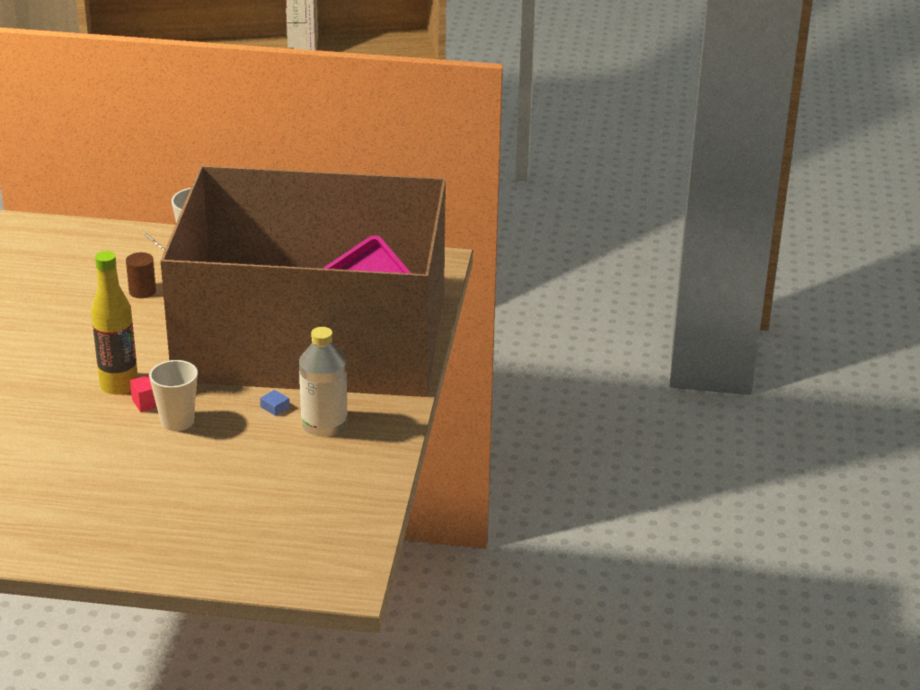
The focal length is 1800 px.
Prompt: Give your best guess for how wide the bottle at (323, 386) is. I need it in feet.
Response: 0.2

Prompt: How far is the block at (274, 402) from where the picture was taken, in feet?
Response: 8.9

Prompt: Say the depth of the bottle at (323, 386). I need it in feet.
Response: 8.7

